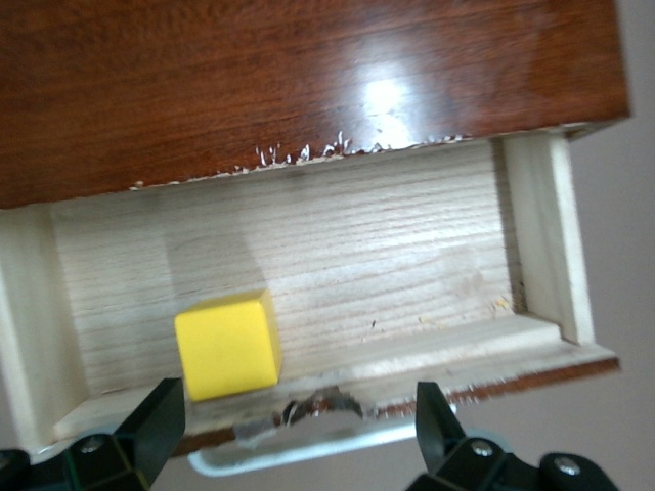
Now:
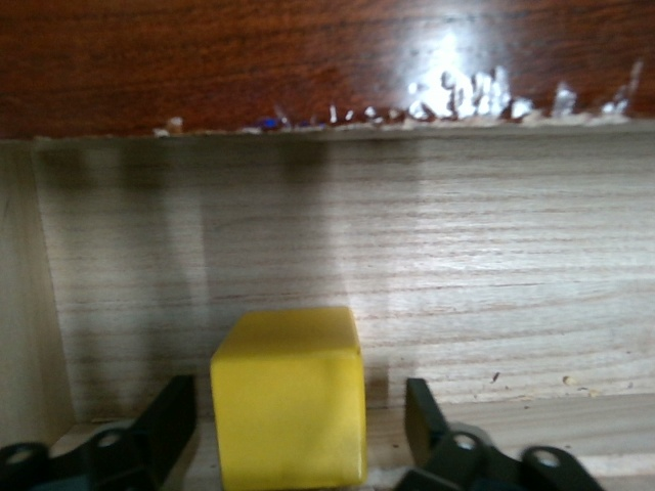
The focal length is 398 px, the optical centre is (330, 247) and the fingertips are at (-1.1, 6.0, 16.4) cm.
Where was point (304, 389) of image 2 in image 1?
[231, 328]
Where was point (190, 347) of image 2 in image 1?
[166, 330]
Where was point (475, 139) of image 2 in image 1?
[332, 171]
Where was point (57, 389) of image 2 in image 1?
[74, 372]
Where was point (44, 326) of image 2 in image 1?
[64, 329]
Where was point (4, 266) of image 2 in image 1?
[40, 286]
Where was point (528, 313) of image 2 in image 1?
[386, 277]
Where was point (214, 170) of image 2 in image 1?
[170, 211]
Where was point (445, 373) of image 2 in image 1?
[339, 326]
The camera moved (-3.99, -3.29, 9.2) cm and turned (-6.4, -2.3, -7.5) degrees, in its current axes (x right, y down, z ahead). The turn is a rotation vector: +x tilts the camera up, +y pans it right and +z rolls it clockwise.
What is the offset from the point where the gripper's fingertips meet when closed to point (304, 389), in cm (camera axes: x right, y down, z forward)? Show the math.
Match in image 1: (231, 328)
Lens distortion: small
Without the rotation = (231, 328) rotated by (6.4, 2.3, 7.5) degrees = (242, 270)
Disparity in y = 270 - 389 = -119 px
Pixels from centre = 270 - 247 = 23 px
Depth = (focal length · move down - pixels from centre · move ahead) / disparity = (398 · (-3.29) - 23 · 9.2) / (-119) = (-1309.42 - 211.6) / (-119) = -1521.02 / (-119) = 12.8 cm
Right of the camera = (x - centre x) · depth / focal length = (304 - 330) · 12.8 / 398 = -0.8 cm
Down from the camera = (y - centre y) · depth / focal length = (389 - 247) · 12.8 / 398 = 4.6 cm
Offset = (right, down, depth) - fingertips = (-0.8, 4.6, 12.8) - (-1.1, 6.0, 16.4) = (0.3, -1.4, -3.6) cm
If I closed now, would that point be between the fingertips? maybe
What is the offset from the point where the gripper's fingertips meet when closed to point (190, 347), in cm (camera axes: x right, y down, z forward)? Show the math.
Match in image 1: (166, 330)
Lens distortion: small
Without the rotation = (166, 330) rotated by (6.4, 2.3, 7.5) degrees = (180, 263)
Disparity in y = 263 - 347 = -84 px
Pixels from centre = 263 - 247 = 16 px
Depth = (focal length · move down - pixels from centre · move ahead) / disparity = (398 · (-3.29) - 16 · 9.2) / (-84) = (-1309.42 - 147.2) / (-84) = -1456.62 / (-84) = 17.3 cm
Right of the camera = (x - centre x) · depth / focal length = (190 - 330) · 17.3 / 398 = -6.1 cm
Down from the camera = (y - centre y) · depth / focal length = (347 - 247) · 17.3 / 398 = 4.3 cm
Offset = (right, down, depth) - fingertips = (-6.1, 4.3, 17.3) - (-1.1, 6.0, 16.4) = (-5.0, -1.7, 0.9) cm
If I closed now, would that point be between the fingertips? no
